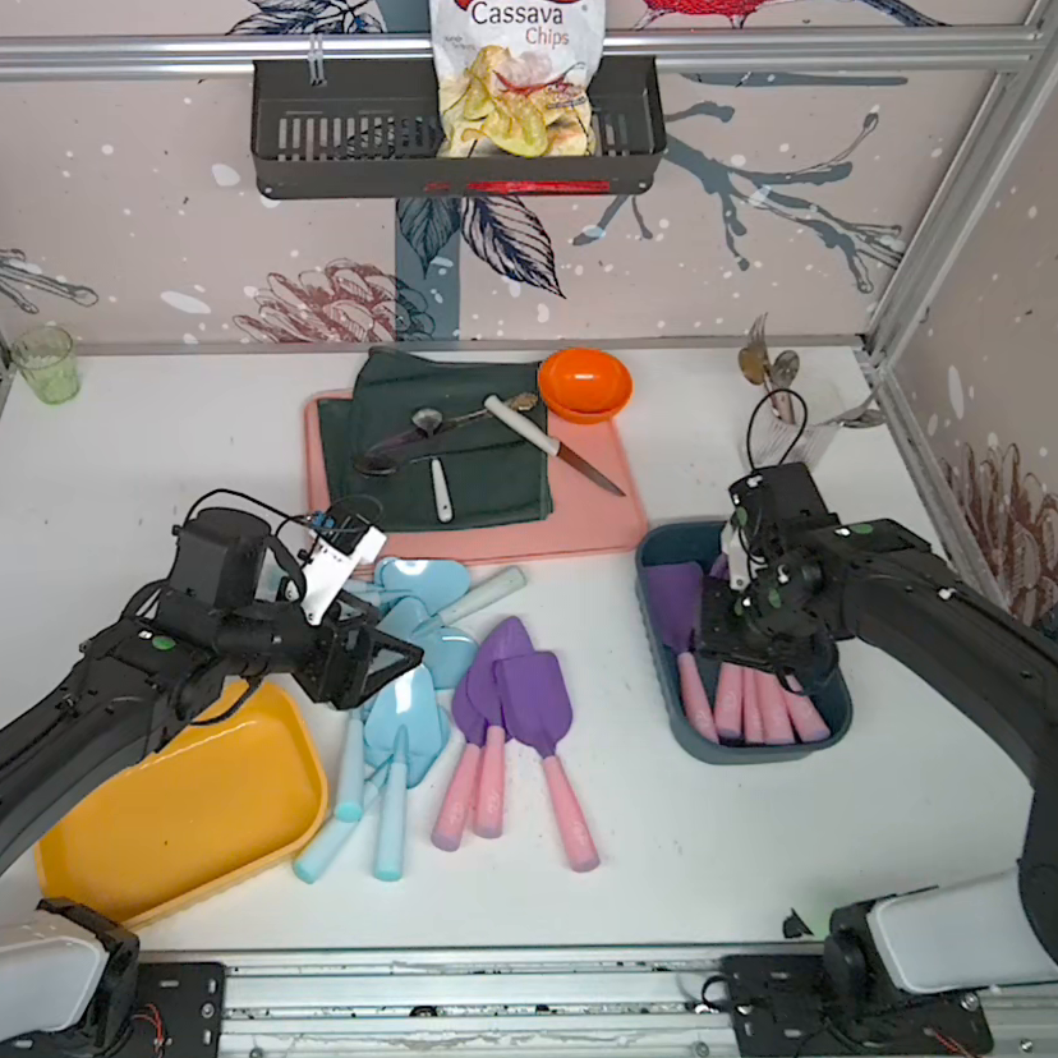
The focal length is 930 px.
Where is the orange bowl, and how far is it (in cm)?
(574, 383), 112.8 cm
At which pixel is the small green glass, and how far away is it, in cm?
(45, 354), 118.6 cm
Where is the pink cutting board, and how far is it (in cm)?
(598, 505), 106.7 cm
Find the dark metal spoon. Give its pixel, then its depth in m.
(381, 459), 1.102 m
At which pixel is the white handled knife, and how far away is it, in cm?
(498, 409), 114.0 cm
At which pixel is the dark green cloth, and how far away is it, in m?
(408, 410), 1.156 m
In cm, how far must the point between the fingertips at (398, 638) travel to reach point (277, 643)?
13.4
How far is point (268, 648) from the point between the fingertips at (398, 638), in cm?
14.1
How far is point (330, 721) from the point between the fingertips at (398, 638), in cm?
15.0
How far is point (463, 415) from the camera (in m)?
1.147
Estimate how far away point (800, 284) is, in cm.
122.7
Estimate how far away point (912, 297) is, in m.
1.200
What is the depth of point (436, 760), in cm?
87.6
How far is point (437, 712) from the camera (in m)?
0.898
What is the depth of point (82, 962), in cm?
62.0
